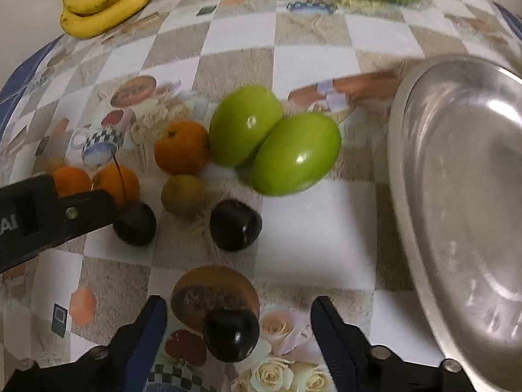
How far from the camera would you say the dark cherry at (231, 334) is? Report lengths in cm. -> about 12.0 centimetres
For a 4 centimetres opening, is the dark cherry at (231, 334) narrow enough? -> yep
